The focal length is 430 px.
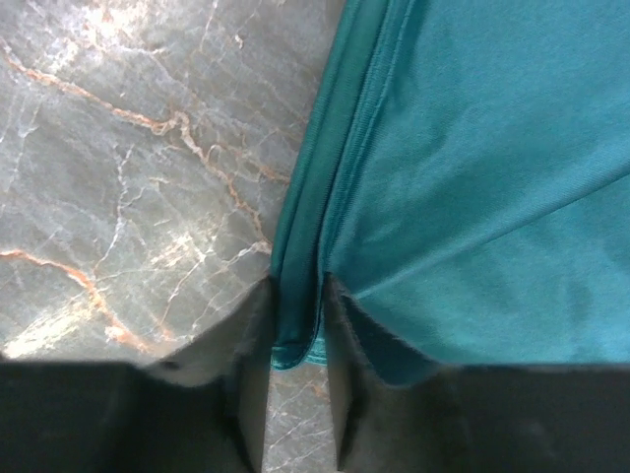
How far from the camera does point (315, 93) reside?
12.7 centimetres

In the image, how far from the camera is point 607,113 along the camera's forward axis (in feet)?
0.432

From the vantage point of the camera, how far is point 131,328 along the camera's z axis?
0.156 meters

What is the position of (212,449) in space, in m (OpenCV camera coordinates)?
(-0.015, 0.031, 0.060)

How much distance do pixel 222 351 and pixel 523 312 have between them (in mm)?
126

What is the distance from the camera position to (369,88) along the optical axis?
12.4 centimetres

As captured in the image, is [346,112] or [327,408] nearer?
[346,112]

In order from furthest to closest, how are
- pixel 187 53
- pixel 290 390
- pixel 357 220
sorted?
1. pixel 290 390
2. pixel 357 220
3. pixel 187 53

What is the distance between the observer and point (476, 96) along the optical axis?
0.128 m

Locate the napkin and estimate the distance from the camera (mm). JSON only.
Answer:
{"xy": [529, 197], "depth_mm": 140}

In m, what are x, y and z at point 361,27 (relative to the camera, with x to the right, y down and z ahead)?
(0.013, -0.058, 0.118)

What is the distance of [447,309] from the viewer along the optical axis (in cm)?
16.0

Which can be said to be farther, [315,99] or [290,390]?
[290,390]

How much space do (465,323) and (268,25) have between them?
0.408ft

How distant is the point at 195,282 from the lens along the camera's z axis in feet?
0.493

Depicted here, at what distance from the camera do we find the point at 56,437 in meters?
0.030

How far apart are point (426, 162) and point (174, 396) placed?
112 millimetres

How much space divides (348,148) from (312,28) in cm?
3.5
